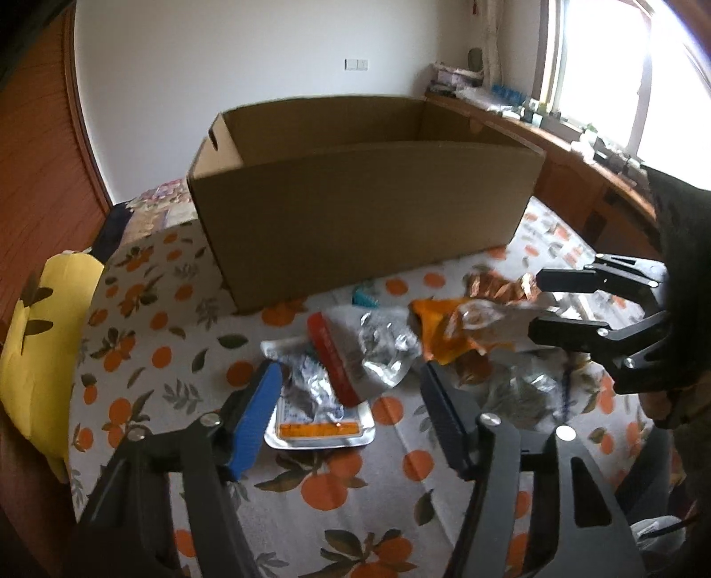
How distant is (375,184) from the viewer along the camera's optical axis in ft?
0.540

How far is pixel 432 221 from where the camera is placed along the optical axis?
0.210 metres

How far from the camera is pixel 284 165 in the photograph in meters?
0.134

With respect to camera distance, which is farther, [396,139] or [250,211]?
[396,139]

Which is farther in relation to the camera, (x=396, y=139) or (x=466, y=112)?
(x=466, y=112)

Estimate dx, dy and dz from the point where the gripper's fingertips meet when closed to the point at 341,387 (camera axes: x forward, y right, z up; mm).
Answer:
(34, -7, -23)

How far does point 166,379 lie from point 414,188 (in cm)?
23.4

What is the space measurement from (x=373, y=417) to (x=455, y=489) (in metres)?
0.074

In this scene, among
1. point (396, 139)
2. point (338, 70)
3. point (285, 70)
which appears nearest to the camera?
point (396, 139)

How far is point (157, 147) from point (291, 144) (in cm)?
177.4

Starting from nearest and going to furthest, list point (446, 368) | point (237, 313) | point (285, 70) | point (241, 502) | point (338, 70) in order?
point (241, 502), point (446, 368), point (237, 313), point (285, 70), point (338, 70)

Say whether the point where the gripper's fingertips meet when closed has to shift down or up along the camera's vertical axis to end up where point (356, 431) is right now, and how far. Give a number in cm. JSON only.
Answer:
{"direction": "down", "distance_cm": 4.9}

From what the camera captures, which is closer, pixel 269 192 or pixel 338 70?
pixel 269 192

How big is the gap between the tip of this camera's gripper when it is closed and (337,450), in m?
0.063

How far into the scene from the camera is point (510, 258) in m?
0.272

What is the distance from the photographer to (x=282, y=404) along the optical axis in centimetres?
15.3

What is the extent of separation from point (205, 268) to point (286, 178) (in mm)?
160

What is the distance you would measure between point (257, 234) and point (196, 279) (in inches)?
4.88

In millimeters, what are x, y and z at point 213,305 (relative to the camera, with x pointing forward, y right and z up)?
(218, -122, -10)

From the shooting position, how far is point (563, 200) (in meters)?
1.032

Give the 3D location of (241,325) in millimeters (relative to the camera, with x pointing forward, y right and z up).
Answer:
(206, -89, -25)

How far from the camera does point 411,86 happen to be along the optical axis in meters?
1.637

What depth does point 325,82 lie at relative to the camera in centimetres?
145.7

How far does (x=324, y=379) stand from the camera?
16.7 cm

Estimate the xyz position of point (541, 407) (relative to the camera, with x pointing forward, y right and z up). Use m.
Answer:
(0.142, 0.129, -0.077)

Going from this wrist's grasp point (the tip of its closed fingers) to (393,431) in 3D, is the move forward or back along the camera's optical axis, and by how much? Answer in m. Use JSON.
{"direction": "forward", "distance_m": 0.026}

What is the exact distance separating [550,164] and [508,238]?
127.4cm
